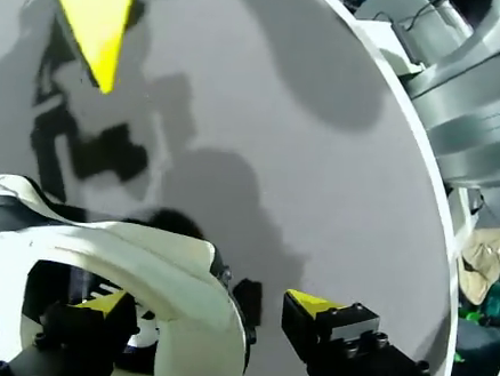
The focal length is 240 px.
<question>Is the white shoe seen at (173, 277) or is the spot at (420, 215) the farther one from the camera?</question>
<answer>The spot at (420, 215)</answer>
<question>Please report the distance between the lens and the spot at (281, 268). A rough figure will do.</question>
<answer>17 cm</answer>
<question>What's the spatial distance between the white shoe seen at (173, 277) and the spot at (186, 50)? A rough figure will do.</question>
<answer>18 cm</answer>
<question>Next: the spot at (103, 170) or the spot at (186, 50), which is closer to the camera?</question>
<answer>The spot at (103, 170)</answer>
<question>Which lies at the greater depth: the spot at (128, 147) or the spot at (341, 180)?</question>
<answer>The spot at (341, 180)</answer>
